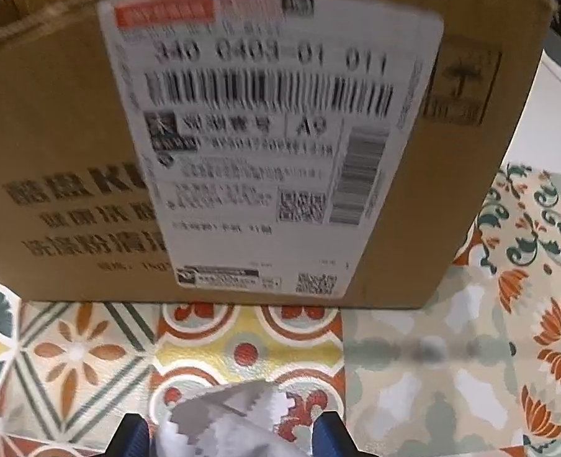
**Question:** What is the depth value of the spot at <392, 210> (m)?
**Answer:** That's 0.121 m.

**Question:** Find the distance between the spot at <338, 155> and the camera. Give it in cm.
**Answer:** Roughly 10.4 cm.

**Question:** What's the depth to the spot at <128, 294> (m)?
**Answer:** Its depth is about 0.176 m.

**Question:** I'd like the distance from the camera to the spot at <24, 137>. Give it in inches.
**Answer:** Approximately 3.7 in.

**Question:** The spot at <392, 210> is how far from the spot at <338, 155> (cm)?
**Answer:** Looks like 2.9 cm.

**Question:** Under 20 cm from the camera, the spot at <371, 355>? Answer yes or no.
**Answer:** Yes

